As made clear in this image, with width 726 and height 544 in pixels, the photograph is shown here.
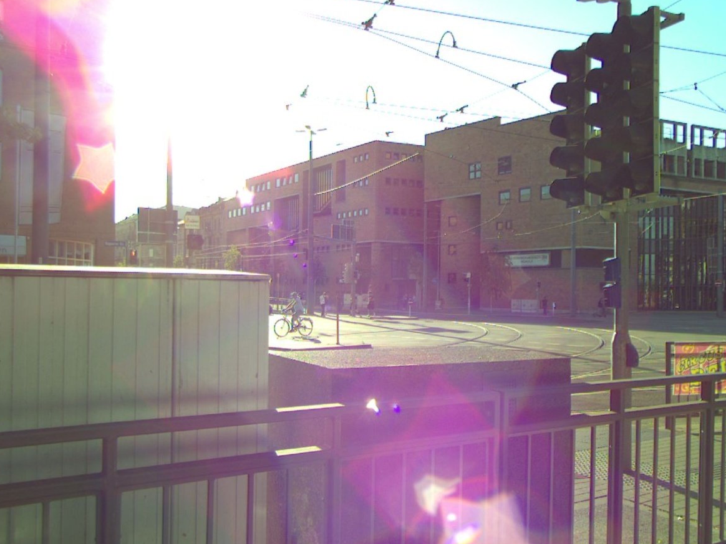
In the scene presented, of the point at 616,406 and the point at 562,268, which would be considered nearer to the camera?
the point at 616,406

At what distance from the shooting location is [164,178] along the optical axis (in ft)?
105

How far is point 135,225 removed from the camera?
103ft

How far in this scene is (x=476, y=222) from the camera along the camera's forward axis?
7493cm

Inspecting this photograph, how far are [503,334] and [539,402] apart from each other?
45.0ft

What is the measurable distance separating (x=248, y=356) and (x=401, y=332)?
10329mm

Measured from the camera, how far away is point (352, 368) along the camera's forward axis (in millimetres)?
12198

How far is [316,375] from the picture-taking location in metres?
11.0

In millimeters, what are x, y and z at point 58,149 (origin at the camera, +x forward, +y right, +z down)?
(25746, -13182, -5096)

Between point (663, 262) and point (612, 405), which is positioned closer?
point (612, 405)

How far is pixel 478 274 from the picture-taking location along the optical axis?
216 feet

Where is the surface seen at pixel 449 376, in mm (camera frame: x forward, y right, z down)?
(11404, 1577, 1852)

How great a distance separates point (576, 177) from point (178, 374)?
26.4 ft

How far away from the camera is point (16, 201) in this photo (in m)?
20.8

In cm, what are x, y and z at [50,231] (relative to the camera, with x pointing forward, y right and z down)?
(2562, -1347, -167)

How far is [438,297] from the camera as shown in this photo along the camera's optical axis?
74576mm

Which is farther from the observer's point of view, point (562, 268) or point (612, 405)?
point (562, 268)

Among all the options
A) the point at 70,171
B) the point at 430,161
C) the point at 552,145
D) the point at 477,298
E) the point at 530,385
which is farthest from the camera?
the point at 430,161

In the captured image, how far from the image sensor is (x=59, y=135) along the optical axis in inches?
851

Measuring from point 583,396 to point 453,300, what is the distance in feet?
216

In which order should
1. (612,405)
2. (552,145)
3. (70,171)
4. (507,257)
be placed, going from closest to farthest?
(552,145)
(612,405)
(70,171)
(507,257)

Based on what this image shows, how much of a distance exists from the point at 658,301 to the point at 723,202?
1259 cm

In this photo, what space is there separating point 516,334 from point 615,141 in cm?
1849
